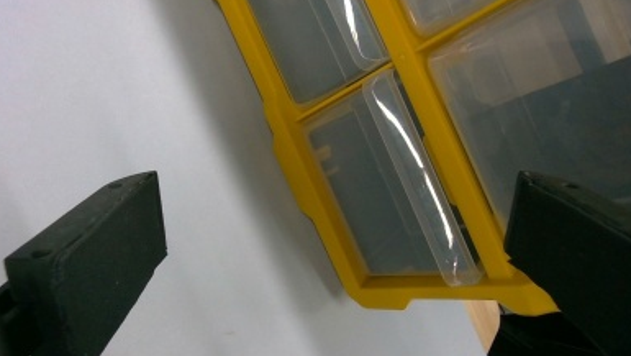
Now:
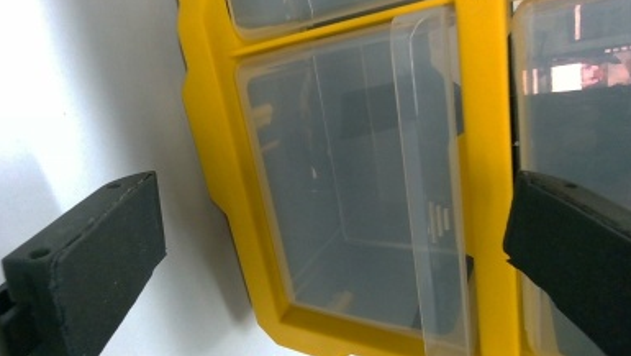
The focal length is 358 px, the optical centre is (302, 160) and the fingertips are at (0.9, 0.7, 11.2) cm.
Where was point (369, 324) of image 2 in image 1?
[420, 275]
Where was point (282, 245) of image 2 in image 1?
[352, 234]
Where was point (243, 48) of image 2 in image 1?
[300, 115]
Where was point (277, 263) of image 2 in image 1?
[352, 248]
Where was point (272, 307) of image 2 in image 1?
[354, 279]
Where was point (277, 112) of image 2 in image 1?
[334, 149]
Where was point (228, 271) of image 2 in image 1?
[322, 261]
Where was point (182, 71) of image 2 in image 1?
[271, 136]
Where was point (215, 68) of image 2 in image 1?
[288, 130]
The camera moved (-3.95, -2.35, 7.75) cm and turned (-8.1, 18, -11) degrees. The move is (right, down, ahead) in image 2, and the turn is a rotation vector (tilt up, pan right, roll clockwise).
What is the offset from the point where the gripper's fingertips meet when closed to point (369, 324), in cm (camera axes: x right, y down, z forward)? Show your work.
In image 1: (420, 275)
Lens distortion: small
With the camera's turn undone = (420, 275) rotated by (8.1, -18, 11) degrees = (285, 226)
Parallax in y = 226 - 324 = -98 px
Pixels from centre = 226 - 160 = 66 px
Depth = (focal length × move down - pixels from centre × move ahead) / parallax = (358 × (-2.35) - 66 × 7.75) / (-98) = (-841.3 - 511.5) / (-98) = -1352.8 / (-98) = 13.8 cm
Right of the camera = (x - centre x) × depth / focal length = (369 - 302) × 13.8 / 358 = 2.6 cm
Down from the camera = (y - centre y) × depth / focal length = (324 - 160) × 13.8 / 358 = 6.3 cm
From the fingertips = (right, down, depth) - fingertips = (2.6, 6.3, 13.8) - (0.9, 0.7, 11.2) = (1.7, 5.6, 2.6) cm
Between the fingers? no
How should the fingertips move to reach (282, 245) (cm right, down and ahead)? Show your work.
In image 1: (352, 234)
Lens distortion: small
With the camera's turn undone = (352, 234) rotated by (8.1, -18, 11) degrees = (229, 180)
Parallax in y = 180 - 245 = -65 px
Pixels from centre = 180 - 160 = 20 px
Depth = (focal length × move down - pixels from centre × move ahead) / parallax = (358 × (-2.35) - 20 × 7.75) / (-65) = (-841.3 - 155) / (-65) = -996.3 / (-65) = 15.3 cm
Right of the camera = (x - centre x) × depth / focal length = (282 - 302) × 15.3 / 358 = -0.9 cm
Down from the camera = (y - centre y) × depth / focal length = (245 - 160) × 15.3 / 358 = 3.6 cm
From the fingertips = (right, down, depth) - fingertips = (-0.9, 3.6, 15.3) - (0.9, 0.7, 11.2) = (-1.8, 2.9, 4.1) cm
Between the fingers? no
